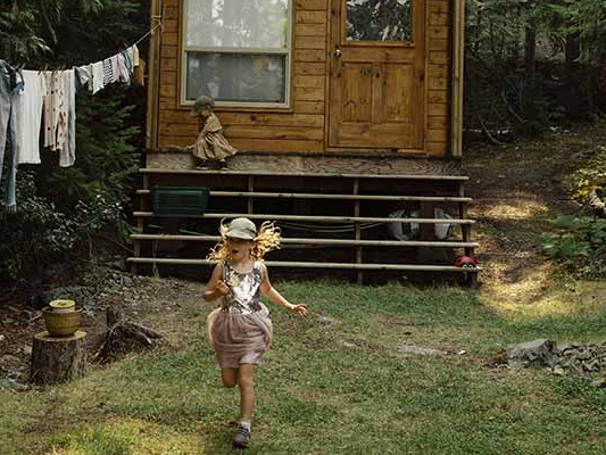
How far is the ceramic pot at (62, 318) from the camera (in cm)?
686.3
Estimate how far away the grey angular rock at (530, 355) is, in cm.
734.8
